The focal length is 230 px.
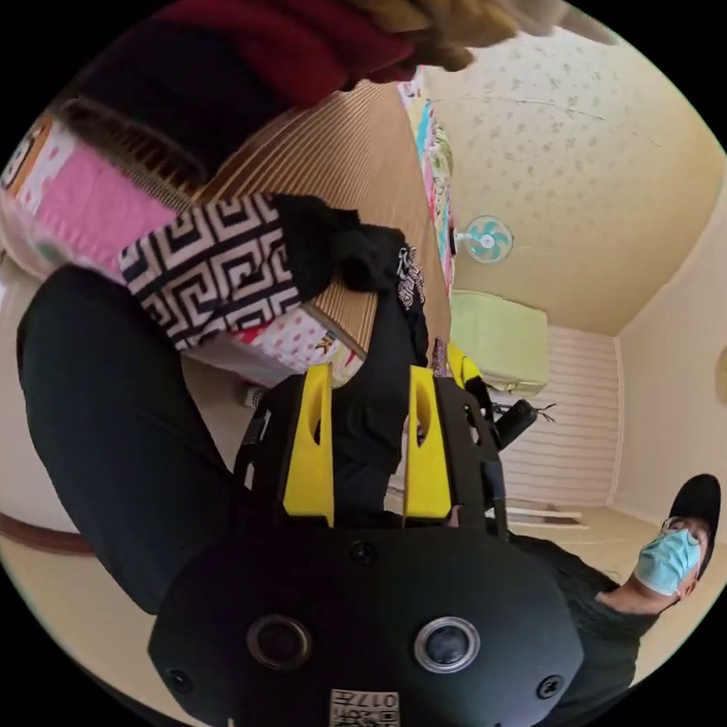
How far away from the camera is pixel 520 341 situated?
2.355 metres

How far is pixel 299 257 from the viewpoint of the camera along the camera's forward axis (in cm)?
22.3

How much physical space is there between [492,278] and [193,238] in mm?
2777

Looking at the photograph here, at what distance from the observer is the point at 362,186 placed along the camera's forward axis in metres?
0.359

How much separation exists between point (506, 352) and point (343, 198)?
8.689 feet

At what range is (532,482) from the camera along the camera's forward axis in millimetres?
2189

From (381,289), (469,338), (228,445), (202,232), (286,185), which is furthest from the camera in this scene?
(469,338)

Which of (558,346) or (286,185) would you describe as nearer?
(286,185)

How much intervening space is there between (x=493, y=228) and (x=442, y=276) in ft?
2.422

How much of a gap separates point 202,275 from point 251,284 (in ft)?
0.155

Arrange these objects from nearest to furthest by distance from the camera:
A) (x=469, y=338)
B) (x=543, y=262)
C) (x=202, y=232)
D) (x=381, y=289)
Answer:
(x=202, y=232), (x=381, y=289), (x=543, y=262), (x=469, y=338)

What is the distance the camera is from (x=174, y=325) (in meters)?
0.170

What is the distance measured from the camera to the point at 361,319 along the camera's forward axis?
0.399 m

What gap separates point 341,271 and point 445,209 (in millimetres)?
1504

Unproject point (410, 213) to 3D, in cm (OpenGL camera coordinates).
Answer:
(14.7, 49.3, -66.4)

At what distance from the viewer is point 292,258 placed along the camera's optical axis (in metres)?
0.217

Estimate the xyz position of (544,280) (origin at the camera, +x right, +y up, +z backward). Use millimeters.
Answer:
(1957, 930, -1982)

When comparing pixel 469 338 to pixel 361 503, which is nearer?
pixel 361 503

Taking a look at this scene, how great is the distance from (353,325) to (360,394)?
24.7cm

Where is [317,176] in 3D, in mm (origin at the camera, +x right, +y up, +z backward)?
(-63, 244, -246)

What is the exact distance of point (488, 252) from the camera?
1588mm

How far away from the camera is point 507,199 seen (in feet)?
4.465

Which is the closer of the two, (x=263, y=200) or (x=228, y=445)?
(x=263, y=200)
